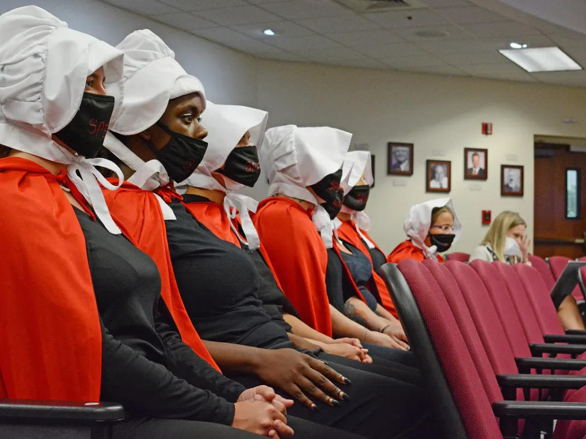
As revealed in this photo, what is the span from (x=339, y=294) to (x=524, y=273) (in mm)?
906

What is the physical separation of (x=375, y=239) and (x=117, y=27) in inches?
180

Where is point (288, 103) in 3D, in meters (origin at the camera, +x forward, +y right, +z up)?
(9.27, -0.06, 1.44)

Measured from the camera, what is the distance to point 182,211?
238cm

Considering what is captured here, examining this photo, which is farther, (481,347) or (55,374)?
(481,347)

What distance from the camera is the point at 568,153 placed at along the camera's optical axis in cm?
1131

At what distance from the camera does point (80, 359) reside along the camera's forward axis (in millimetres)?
1486

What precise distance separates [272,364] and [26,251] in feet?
3.11

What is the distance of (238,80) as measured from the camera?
8568mm

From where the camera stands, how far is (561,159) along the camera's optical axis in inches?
445

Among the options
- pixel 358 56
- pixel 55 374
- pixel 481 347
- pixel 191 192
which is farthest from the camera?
pixel 358 56

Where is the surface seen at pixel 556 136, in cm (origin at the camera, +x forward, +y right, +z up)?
(1071, 376, 118)

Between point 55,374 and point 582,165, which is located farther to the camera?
point 582,165

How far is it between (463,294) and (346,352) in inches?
21.0

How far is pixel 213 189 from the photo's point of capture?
8.79ft

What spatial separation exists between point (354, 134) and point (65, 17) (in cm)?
453

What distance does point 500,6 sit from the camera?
694 centimetres

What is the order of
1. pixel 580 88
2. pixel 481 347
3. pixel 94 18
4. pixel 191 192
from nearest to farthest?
pixel 481 347, pixel 191 192, pixel 94 18, pixel 580 88

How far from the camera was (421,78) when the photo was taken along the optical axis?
10.00m

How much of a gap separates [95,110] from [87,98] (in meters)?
0.03

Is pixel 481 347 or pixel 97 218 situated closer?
pixel 97 218

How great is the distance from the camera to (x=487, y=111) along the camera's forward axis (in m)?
10.3

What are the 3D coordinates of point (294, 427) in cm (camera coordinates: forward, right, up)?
(190, 0, -53)
